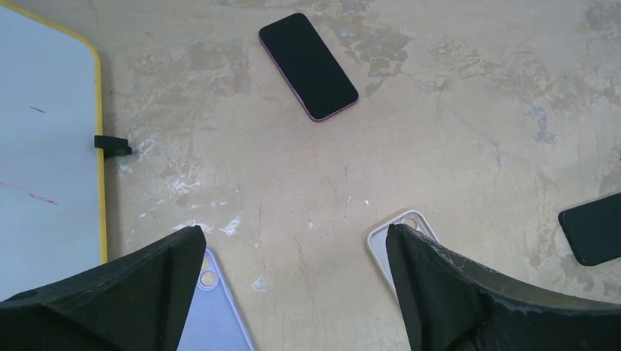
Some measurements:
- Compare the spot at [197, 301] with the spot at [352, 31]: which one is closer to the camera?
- the spot at [197, 301]
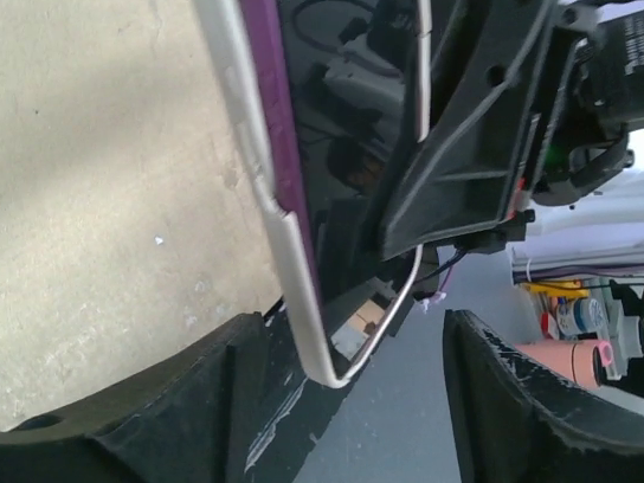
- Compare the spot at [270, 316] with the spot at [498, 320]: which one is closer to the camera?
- the spot at [270, 316]
